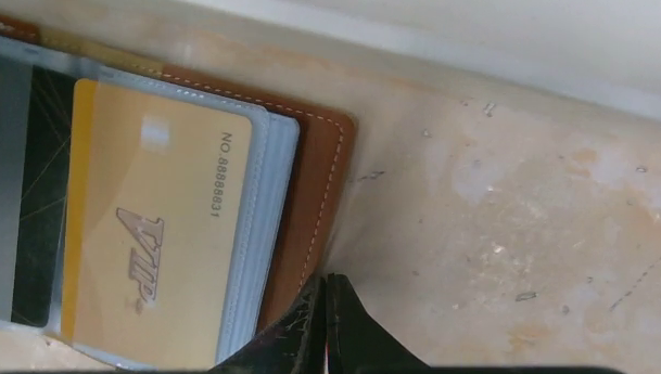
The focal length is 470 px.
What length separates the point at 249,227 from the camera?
0.445 ft

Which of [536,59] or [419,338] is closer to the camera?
[536,59]

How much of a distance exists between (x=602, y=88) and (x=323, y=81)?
0.077 m

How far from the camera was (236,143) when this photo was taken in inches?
5.14

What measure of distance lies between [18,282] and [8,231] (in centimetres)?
1.7

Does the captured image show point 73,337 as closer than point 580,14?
No

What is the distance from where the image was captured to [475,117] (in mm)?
135

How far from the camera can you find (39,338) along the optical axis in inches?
6.71

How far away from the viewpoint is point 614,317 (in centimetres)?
14.0

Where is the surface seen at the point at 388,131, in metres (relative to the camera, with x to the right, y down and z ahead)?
(0.017, -0.016, 0.139)

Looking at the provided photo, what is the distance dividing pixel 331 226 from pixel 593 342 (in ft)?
0.296

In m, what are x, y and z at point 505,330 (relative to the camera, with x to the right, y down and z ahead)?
(0.056, 0.046, 0.145)

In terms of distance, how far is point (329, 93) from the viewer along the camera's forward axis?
14.0cm

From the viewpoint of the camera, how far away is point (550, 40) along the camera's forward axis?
5.00 inches

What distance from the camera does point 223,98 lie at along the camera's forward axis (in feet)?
0.436

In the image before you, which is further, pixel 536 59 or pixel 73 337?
pixel 73 337

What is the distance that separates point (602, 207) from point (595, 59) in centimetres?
4.2

